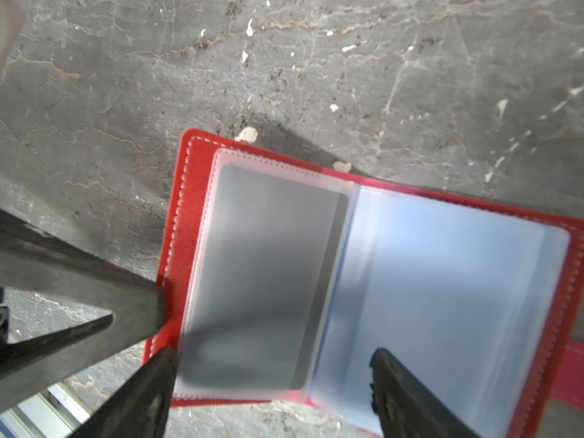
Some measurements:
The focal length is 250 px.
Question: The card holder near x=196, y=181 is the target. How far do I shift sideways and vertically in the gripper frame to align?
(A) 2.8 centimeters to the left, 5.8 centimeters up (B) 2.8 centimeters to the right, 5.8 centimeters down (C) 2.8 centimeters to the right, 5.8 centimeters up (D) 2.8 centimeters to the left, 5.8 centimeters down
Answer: (A)

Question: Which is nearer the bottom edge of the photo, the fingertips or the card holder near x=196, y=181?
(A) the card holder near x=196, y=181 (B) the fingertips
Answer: (B)

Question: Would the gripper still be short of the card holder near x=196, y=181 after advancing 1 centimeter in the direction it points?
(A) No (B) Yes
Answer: (B)

